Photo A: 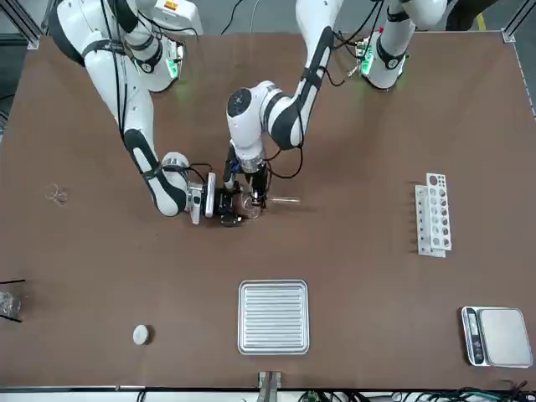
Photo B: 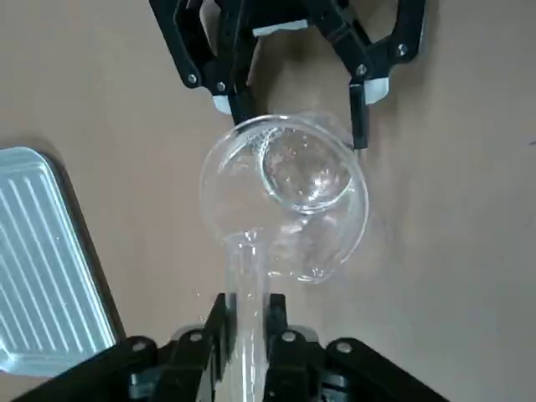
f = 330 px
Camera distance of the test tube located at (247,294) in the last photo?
14.2 cm
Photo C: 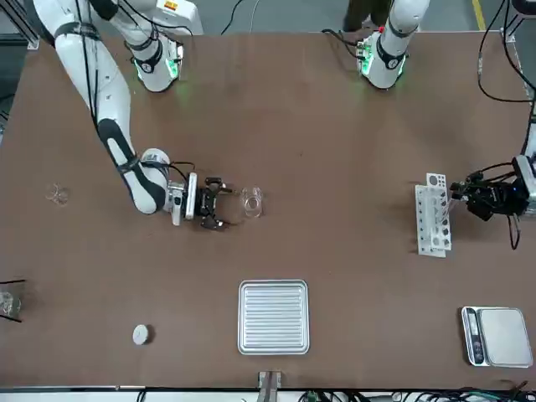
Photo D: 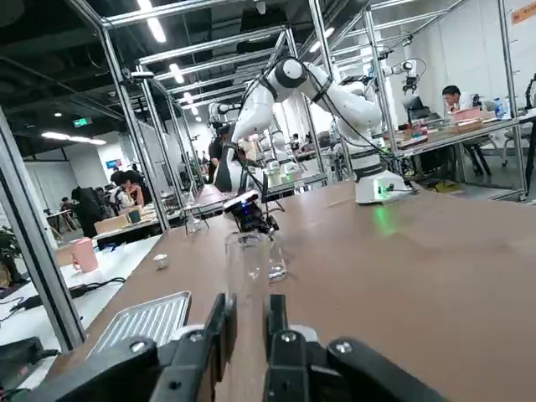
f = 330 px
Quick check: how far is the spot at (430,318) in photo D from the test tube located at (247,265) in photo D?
48.2 cm
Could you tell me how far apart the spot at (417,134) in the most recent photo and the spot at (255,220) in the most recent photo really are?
262.4 cm
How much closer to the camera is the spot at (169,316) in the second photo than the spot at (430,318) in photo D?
19.2 cm
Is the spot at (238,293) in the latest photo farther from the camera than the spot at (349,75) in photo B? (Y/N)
N
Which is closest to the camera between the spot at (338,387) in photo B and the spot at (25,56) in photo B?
The spot at (338,387) in photo B
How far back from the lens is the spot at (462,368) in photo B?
26.0 cm
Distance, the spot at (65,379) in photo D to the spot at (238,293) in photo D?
6.5 cm
